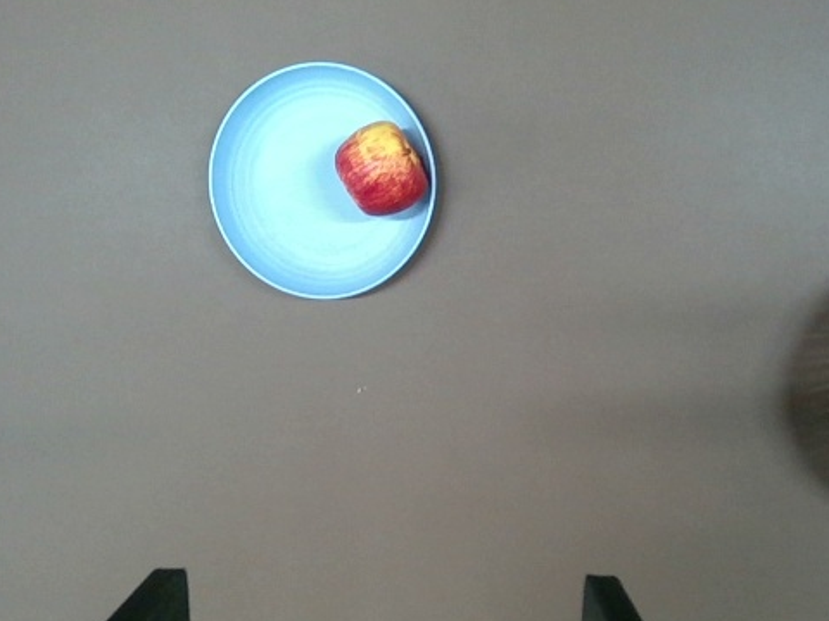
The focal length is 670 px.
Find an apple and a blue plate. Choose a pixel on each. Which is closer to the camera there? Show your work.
Apple: pixel (382, 173), depth ≈ 52.1 cm
Blue plate: pixel (291, 219), depth ≈ 60.3 cm
Depths: 52.1 < 60.3
Closer: apple
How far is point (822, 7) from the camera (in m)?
0.544
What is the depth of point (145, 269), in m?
0.630
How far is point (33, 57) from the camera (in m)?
0.602
